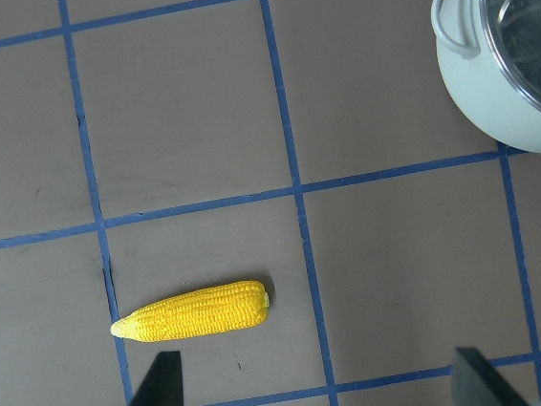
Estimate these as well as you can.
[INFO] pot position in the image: (500, 100)
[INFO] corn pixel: (194, 311)
